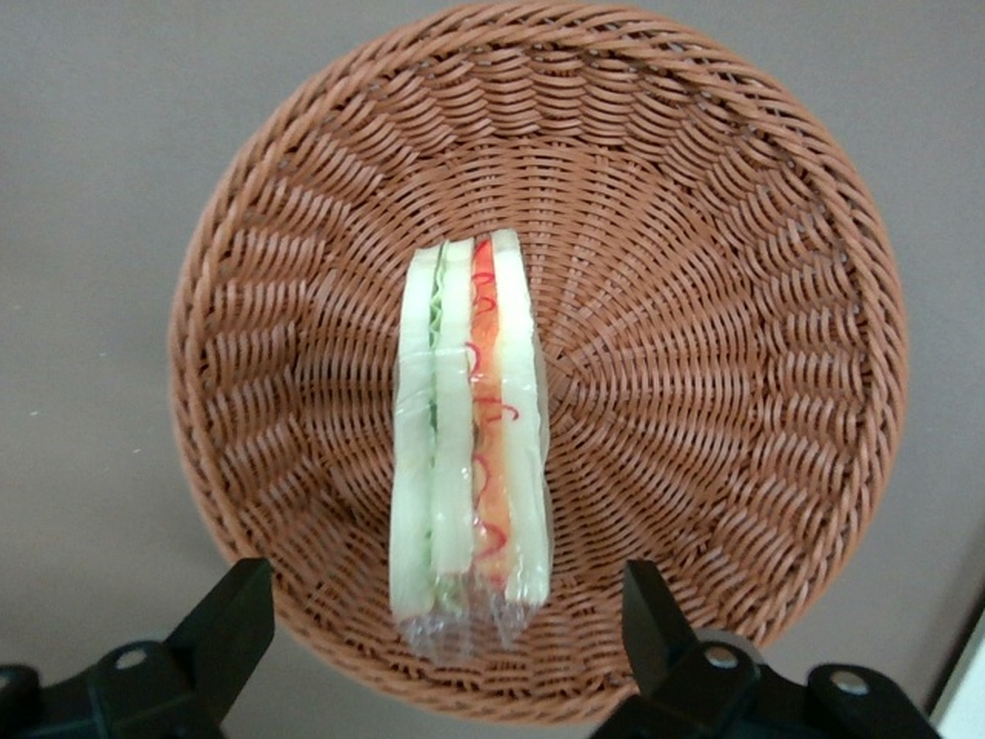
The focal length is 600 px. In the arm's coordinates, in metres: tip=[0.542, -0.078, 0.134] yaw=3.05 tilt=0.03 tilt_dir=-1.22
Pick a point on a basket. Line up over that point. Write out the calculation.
Basket: pixel (710, 257)
Going straight down, the gripper lands at: (455, 550)
Error right in the picture ≈ 0.107 m
Error up in the picture ≈ 0.089 m
Picture right, in the arm's axes = (cos(yaw), sin(yaw)) = (cos(3.05), sin(3.05)) = (-0.996, 0.091)
Picture up, in the arm's axes = (-sin(yaw), cos(yaw)) = (-0.091, -0.996)
Move = error right · picture right + error up · picture up = 0.107 · (-0.996, 0.091) + 0.089 · (-0.091, -0.996) = (-0.115, -0.079) m
Target = tip + move = (0.542, -0.078) + (-0.115, -0.079) = (0.427, -0.157) m
Distance to move = √((-0.115)² + (-0.079)²) = 0.140 m
Lined up before moving (within 0.02 m)? 0.140 ≥ 0.02, so no
